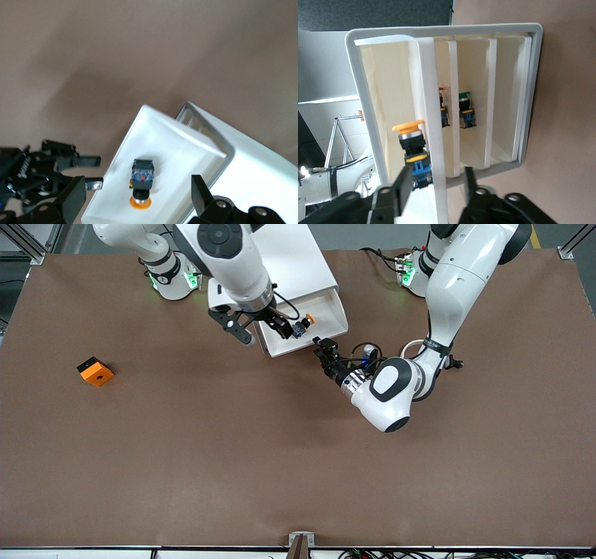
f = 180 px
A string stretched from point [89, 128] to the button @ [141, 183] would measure 11.2 inches.
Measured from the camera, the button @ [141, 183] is 11.6 inches away.
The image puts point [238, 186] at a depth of 9.8 inches.
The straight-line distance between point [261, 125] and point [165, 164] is 15.0 inches.
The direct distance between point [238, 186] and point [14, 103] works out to 22.0 inches.
